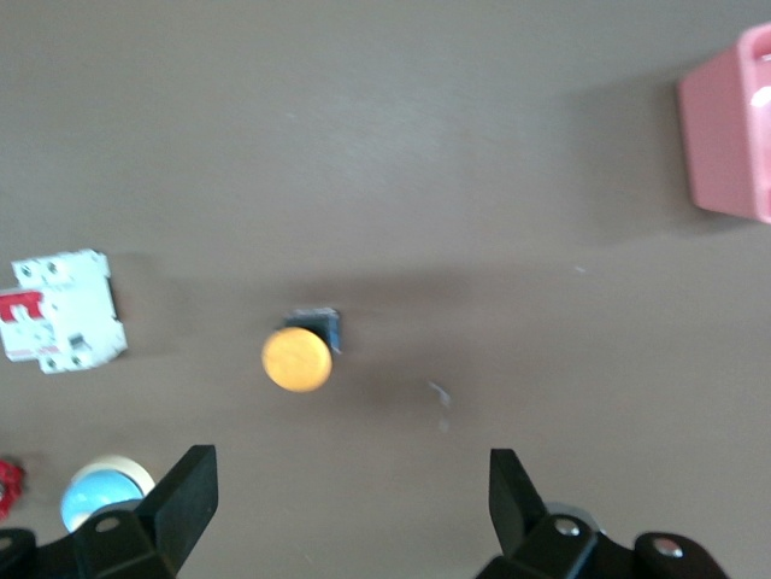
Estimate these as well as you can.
Prompt: How far should I advance the hand so its fingertips are level with the round-capped yellow button near <296, 358>? Measure in inches. A rough figure will do. Leave out the unit.
Response: 5

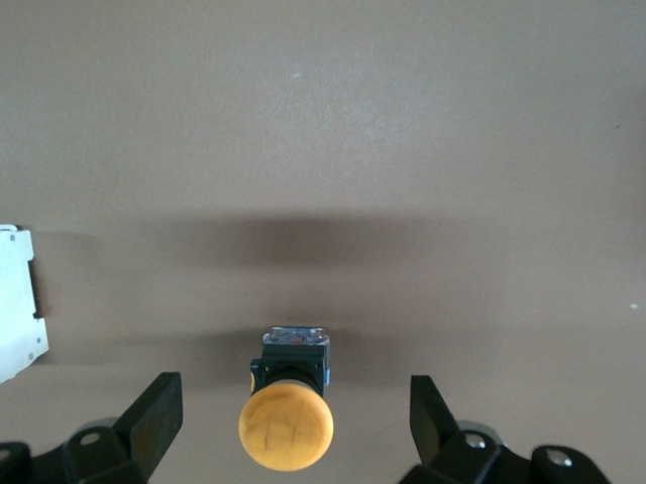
Prompt: How far should I advance the hand so its fingertips are level with the white breaker? Measure in inches. A rough figure will do. Leave out the unit.
Response: 2

